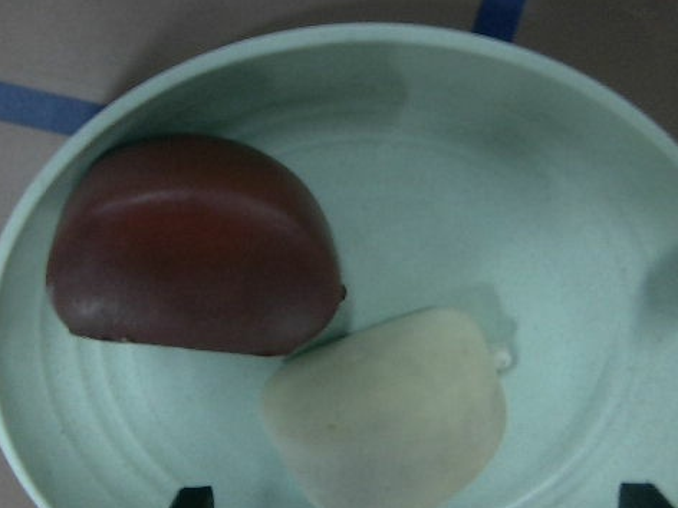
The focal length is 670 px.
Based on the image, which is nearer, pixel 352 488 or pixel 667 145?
pixel 667 145

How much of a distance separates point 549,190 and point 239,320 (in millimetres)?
83

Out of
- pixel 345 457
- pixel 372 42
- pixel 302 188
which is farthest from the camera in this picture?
pixel 345 457

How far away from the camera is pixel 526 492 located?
0.211m

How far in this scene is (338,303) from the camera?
151 millimetres

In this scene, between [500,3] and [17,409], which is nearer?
[500,3]

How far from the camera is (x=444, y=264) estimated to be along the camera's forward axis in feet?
0.584

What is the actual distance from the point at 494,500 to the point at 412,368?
69mm

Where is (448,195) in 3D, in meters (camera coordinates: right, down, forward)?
(0.028, -0.015, 0.169)

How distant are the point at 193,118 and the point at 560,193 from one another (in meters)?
0.090

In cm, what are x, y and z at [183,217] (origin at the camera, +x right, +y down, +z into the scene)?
(-3.1, -0.7, 13.2)

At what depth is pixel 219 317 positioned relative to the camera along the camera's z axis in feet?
0.466

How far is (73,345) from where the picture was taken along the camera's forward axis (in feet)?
0.597

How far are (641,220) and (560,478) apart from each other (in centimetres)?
9.0

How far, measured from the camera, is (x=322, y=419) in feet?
0.580

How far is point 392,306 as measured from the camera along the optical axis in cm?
18.5

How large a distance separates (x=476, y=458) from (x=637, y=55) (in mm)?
111

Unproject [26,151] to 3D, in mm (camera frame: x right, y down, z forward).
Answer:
(-79, -26, 171)

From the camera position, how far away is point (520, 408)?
0.200m

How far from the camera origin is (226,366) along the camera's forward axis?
0.640 ft

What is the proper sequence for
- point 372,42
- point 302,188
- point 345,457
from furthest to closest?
1. point 345,457
2. point 302,188
3. point 372,42

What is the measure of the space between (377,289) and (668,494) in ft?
0.337

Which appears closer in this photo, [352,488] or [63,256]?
[63,256]
